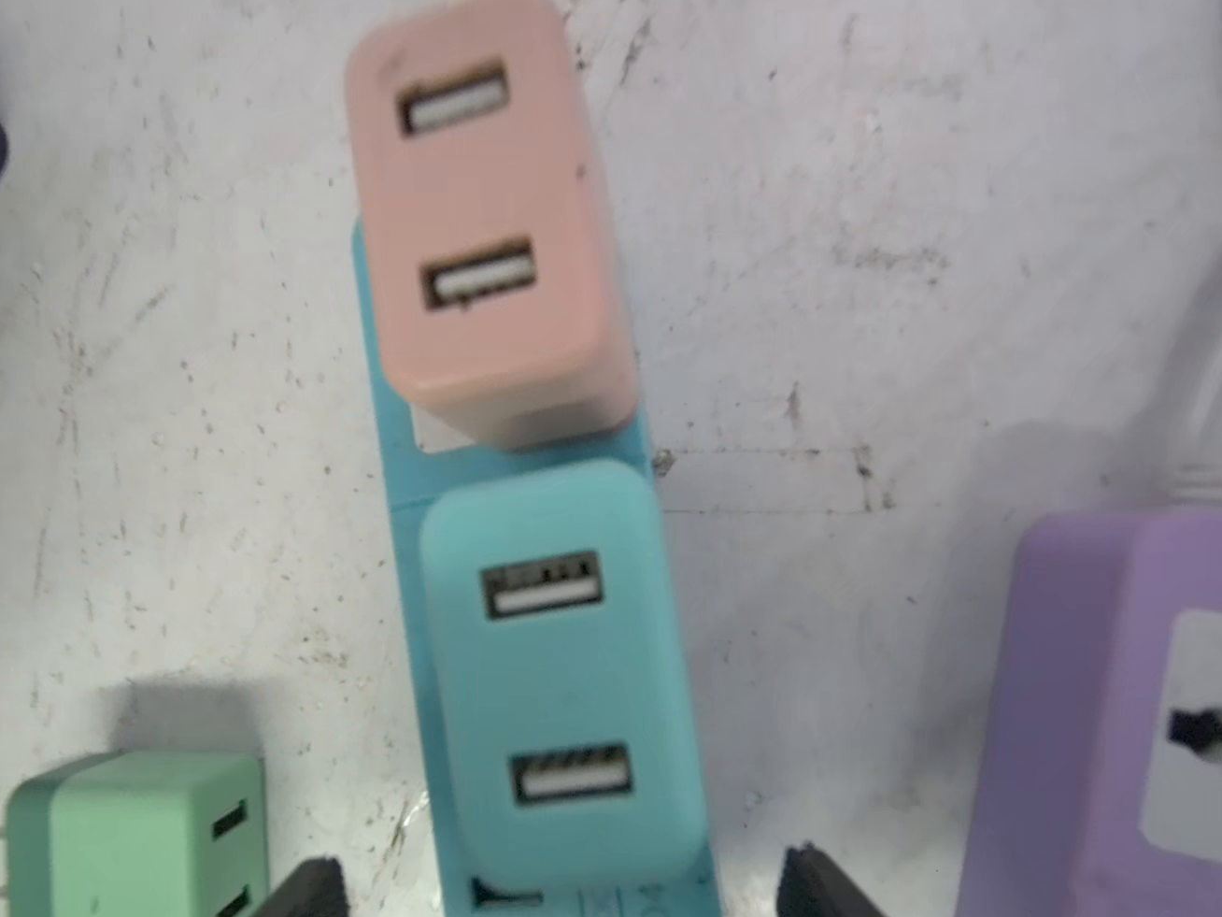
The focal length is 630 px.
- the teal plug at (571, 737) width across: 2.5cm
- the teal plug at (571, 737) depth estimate: 6.4cm
